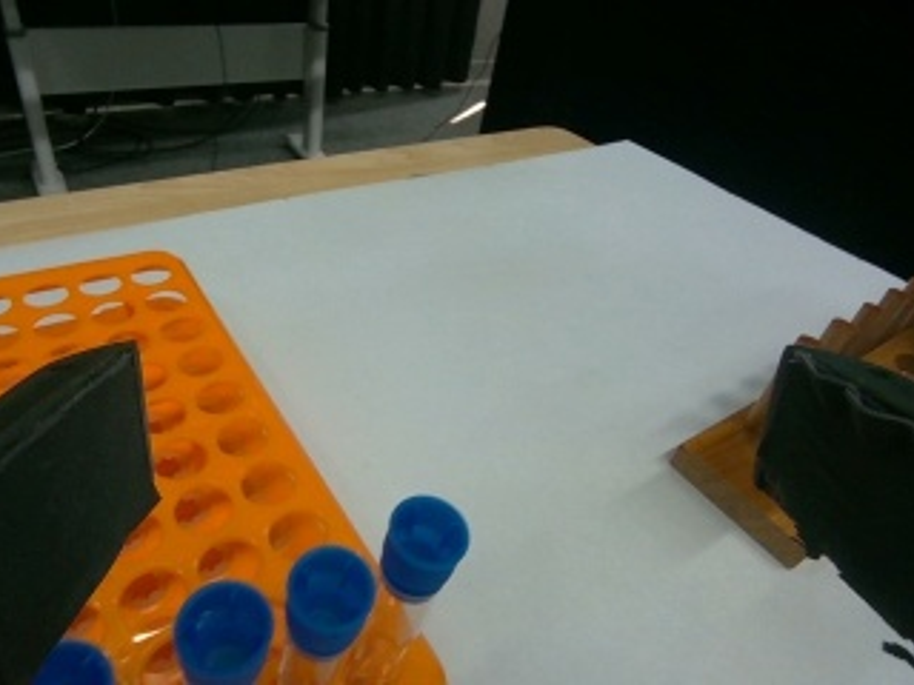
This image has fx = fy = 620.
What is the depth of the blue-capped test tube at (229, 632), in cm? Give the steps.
Real span ≈ 1.6 cm
Edges: (175, 632), (272, 632)
Span in the image = 272 - 175 = 97 px
Distance from the camera = focal length * real span / span in the image = 620 * 1.6 / 97 = 10.2 cm
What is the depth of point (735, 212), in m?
0.554
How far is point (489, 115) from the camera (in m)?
1.644
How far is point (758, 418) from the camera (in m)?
0.308
